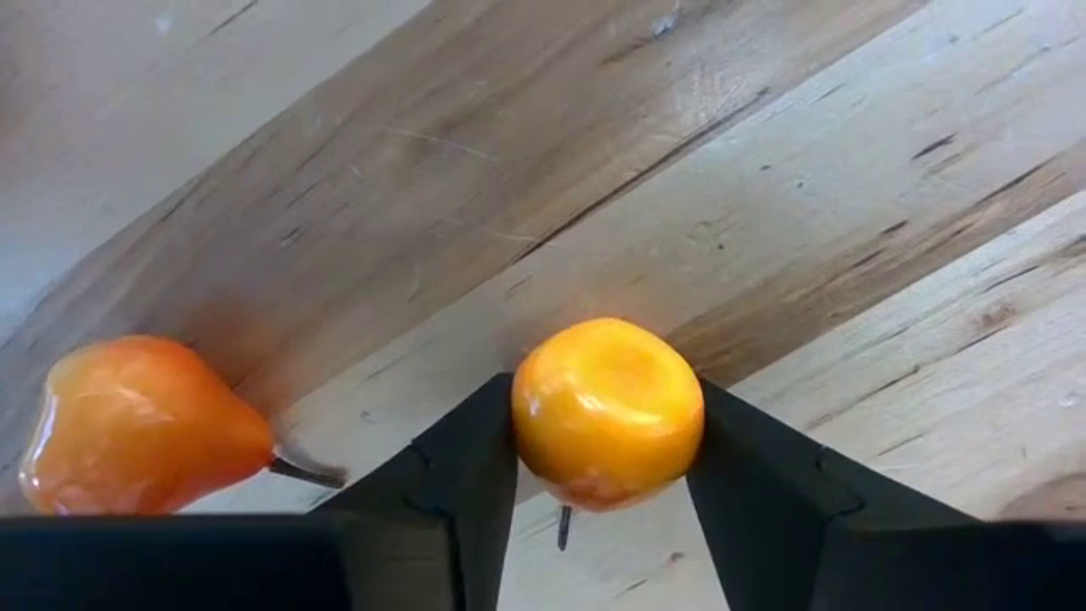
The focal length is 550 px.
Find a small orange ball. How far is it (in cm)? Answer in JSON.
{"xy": [608, 404], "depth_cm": 8.6}
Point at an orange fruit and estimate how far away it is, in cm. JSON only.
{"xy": [153, 438], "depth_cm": 8.8}
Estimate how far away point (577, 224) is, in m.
0.101
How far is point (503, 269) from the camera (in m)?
0.103
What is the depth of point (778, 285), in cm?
10.4
